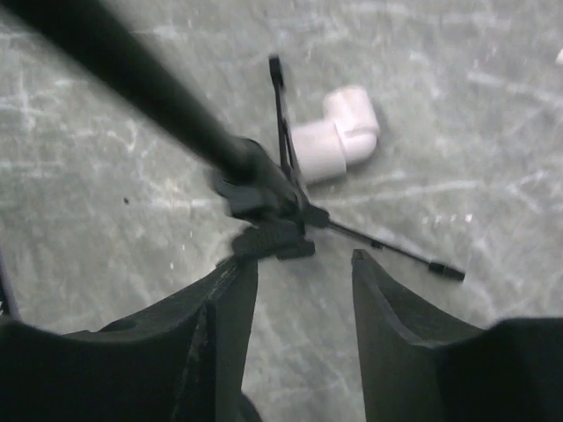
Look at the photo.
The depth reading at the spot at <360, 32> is 10.9 inches.
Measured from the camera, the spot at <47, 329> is 11.7 inches away.
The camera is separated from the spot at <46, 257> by 11.6 inches.
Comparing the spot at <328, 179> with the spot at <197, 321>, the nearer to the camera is the spot at <197, 321>.
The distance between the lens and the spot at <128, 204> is 11.4 inches.
